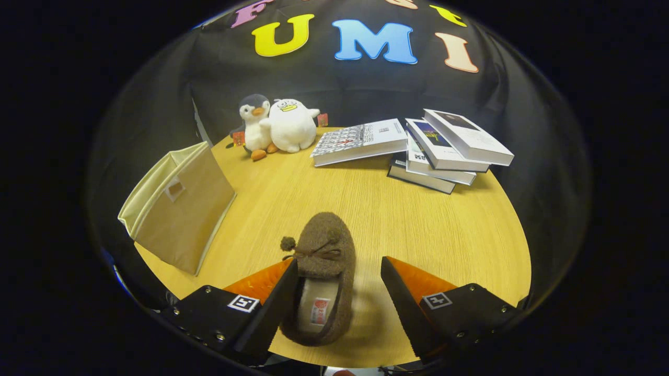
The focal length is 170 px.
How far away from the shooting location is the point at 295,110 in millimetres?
457

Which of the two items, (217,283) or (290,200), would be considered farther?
(290,200)

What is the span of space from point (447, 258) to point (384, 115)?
0.696m

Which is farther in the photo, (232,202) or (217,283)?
(232,202)

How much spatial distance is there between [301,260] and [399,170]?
1.001ft

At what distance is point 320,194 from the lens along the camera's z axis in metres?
0.381

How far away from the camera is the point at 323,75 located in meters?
0.567

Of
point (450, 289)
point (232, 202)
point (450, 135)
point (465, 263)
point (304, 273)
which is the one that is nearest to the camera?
point (450, 289)

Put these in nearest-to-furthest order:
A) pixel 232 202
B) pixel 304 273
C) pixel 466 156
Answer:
1. pixel 304 273
2. pixel 466 156
3. pixel 232 202

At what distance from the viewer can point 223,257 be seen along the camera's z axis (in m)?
0.269

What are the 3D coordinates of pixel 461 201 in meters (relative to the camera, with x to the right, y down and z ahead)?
(0.276, 0.019, 0.316)

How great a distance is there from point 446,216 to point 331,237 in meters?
0.238

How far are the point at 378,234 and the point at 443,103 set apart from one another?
2.423ft

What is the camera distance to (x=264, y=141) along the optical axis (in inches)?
19.18

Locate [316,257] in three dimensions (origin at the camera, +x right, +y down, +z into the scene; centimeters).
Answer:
(-2.8, 8.9, 19.7)

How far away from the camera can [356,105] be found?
0.662m

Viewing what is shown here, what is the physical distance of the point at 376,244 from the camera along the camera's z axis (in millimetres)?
281

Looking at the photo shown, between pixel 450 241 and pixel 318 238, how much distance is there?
239 millimetres

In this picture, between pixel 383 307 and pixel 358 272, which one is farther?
pixel 358 272

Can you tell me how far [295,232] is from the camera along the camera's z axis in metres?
0.317

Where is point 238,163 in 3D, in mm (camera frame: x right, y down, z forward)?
(-361, -129, 527)

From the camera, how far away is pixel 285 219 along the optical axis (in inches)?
13.35
